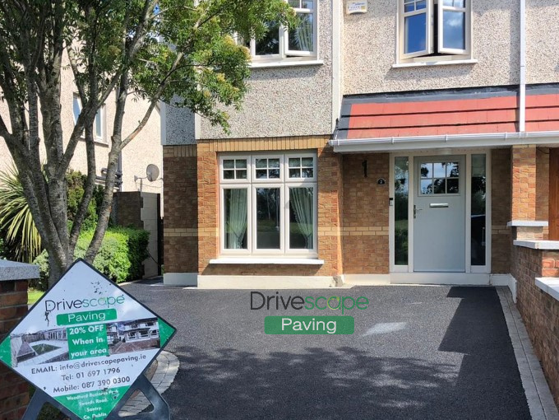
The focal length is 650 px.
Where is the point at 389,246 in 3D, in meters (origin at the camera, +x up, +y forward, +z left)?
(-0.70, 12.44, -2.11)

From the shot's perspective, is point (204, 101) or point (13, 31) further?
point (204, 101)

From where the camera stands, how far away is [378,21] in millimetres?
12541

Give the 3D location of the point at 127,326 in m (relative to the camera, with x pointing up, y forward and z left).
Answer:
(-0.74, 4.17, 0.96)

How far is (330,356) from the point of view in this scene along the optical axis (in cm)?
701

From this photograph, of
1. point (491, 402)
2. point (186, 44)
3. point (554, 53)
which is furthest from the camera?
point (554, 53)

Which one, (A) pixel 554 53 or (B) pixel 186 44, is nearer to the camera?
(B) pixel 186 44

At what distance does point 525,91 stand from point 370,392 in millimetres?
7795

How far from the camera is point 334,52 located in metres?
12.3

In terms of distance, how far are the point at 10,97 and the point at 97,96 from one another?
75 cm

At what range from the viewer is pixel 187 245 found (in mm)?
13471

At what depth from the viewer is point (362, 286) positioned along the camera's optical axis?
1212 centimetres

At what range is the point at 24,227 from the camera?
14.0 metres

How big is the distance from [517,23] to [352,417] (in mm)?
9126

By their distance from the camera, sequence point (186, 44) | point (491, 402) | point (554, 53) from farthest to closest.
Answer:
point (554, 53)
point (186, 44)
point (491, 402)

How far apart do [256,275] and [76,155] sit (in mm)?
9584

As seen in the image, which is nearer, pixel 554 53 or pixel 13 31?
pixel 13 31

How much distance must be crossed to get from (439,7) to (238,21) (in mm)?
6812

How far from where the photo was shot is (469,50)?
39.8 ft

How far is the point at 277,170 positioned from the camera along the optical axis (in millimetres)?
12559

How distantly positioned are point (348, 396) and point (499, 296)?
18.1ft

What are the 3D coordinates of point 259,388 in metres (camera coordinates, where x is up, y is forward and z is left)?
(-1.64, 5.93, 0.19)

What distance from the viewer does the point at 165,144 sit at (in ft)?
45.0
